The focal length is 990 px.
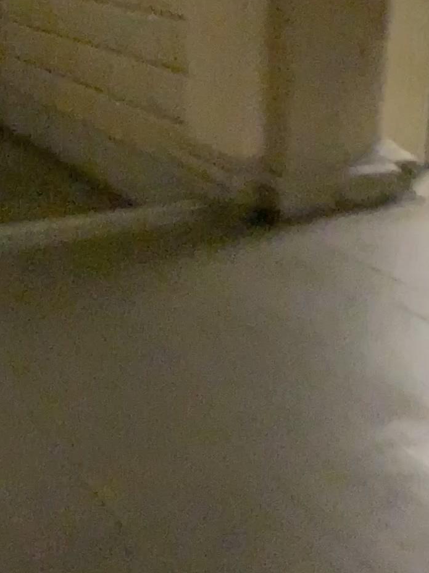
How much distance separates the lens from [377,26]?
183 inches

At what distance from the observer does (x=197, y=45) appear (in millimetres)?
4759

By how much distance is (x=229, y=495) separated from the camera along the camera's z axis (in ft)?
7.85

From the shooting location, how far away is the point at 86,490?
2410mm

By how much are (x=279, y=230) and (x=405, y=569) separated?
8.18ft

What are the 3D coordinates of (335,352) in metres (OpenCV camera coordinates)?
(0.39, 0.21, 3.20)

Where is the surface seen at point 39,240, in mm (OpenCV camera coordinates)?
(-746, -197, 4292)

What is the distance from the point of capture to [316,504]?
92.7 inches

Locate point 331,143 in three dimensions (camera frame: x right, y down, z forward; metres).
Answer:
(0.55, -0.68, 4.70)

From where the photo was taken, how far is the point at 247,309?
3534 mm

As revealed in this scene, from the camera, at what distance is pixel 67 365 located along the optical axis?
3080 mm

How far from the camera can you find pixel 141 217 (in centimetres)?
460

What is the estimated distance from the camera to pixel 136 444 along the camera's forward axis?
262 cm
